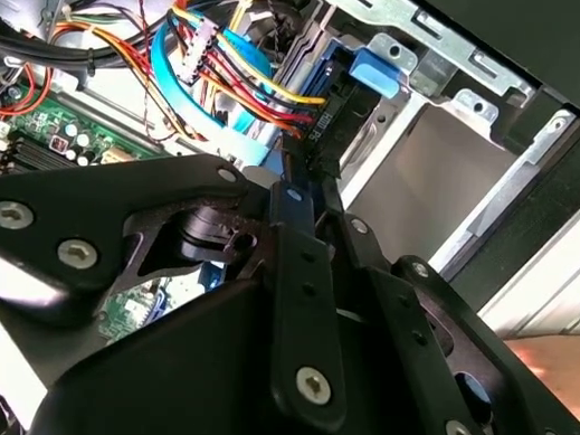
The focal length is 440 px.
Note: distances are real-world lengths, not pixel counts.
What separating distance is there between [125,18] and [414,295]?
0.256 m

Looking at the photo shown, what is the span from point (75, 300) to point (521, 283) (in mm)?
406

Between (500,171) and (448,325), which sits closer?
(448,325)

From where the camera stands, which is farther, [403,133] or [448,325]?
[403,133]

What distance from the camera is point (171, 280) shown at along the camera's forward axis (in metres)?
0.362

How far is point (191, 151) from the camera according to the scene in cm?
32.2

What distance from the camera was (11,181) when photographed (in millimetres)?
74

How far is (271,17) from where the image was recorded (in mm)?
254

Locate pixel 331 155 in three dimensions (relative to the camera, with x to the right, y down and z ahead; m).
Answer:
(0.016, -0.023, 0.168)

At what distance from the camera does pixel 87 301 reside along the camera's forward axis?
0.067 m

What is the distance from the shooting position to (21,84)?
286 millimetres

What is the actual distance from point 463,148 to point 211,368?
0.614 ft

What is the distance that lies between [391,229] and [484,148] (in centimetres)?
8.4

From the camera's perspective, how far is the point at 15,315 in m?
0.065

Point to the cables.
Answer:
(220, 67)

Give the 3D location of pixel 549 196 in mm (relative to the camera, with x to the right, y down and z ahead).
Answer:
(90, -7, 156)

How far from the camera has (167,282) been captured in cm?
36.4

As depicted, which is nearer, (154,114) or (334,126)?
(334,126)
